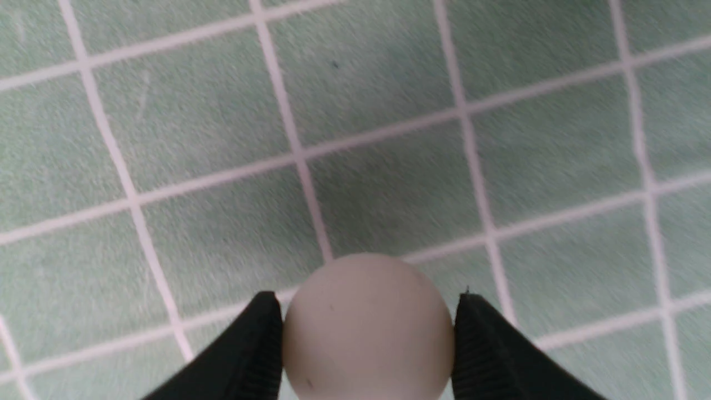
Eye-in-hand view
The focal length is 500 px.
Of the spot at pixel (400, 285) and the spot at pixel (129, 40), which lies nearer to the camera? the spot at pixel (400, 285)
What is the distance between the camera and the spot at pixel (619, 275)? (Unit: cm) 15.8 centimetres
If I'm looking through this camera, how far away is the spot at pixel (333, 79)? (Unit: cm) 14.6 centimetres
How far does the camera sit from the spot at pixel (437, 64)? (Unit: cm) 14.7 centimetres
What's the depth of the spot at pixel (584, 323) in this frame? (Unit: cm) 16.0 centimetres
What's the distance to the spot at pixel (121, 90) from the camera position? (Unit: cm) 14.3 centimetres
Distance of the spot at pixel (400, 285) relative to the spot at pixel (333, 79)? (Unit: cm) 6.9 centimetres
